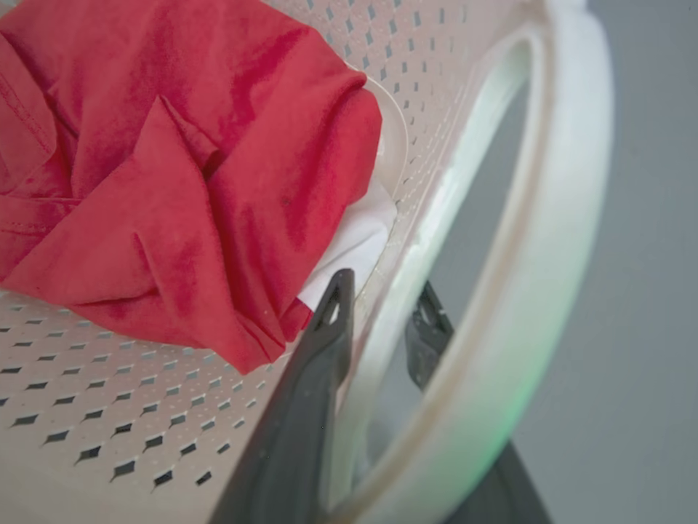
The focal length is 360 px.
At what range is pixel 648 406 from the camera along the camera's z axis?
363 millimetres

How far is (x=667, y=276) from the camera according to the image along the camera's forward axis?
383 mm

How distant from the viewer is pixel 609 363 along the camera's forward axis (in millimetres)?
372

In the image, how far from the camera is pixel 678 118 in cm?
40.0

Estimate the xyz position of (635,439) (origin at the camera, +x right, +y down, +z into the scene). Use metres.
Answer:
(0.307, 0.192, 0.359)

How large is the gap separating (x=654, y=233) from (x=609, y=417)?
0.22 meters

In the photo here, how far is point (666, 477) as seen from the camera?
0.35 meters

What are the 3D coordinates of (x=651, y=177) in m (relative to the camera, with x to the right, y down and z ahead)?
(0.361, -0.101, 0.397)

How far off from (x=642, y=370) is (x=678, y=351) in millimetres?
49

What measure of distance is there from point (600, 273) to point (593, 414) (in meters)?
0.15

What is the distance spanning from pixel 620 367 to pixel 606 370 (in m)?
0.02

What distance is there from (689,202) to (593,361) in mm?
228

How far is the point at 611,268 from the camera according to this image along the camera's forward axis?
1.269 ft

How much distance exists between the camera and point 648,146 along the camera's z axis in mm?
400

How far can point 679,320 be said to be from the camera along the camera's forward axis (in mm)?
375

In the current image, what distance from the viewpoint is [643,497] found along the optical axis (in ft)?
1.15

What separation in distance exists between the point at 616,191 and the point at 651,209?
0.156 ft

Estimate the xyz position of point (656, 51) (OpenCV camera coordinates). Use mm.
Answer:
(384, -264, 407)
